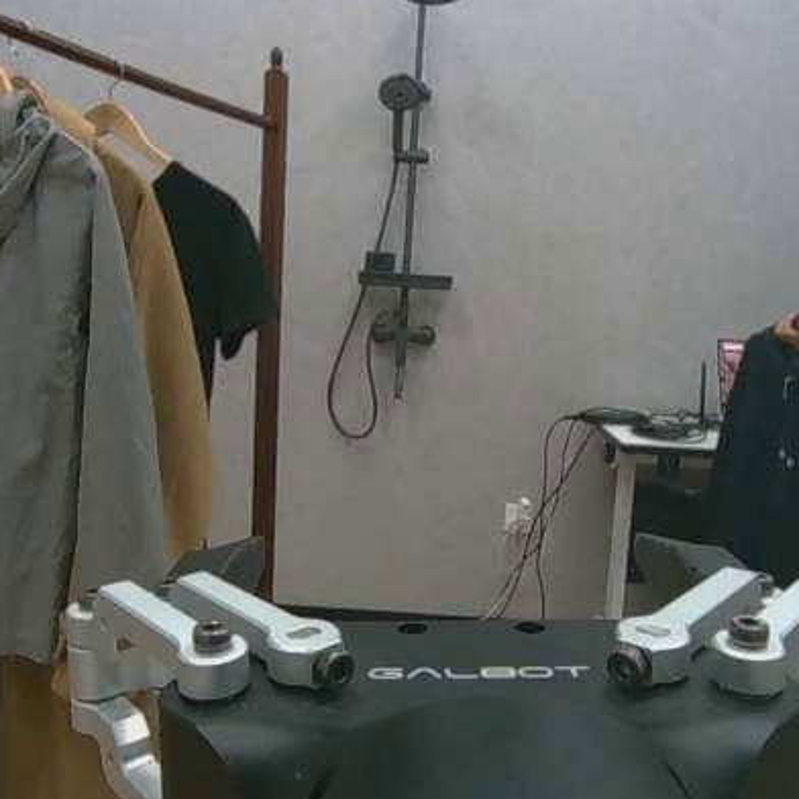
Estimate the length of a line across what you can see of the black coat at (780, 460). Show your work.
True span ≈ 48.7 cm
Opposite edges: (774, 573), (788, 345)
Apparent span = √((788 - 774)² + (573 - 345)²) = 228 px
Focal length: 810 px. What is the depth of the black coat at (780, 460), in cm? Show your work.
Distance from the camera = focal length · true span / apparent span = 810 · 48.7 / 228 = 173.0 cm
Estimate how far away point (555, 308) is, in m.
2.500
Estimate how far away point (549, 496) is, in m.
2.531
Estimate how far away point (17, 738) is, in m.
1.073
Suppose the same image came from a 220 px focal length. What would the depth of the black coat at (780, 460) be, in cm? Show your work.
Distance from the camera = focal length · true span / apparent span = 220 · 48.7 / 228 = 47.0 cm
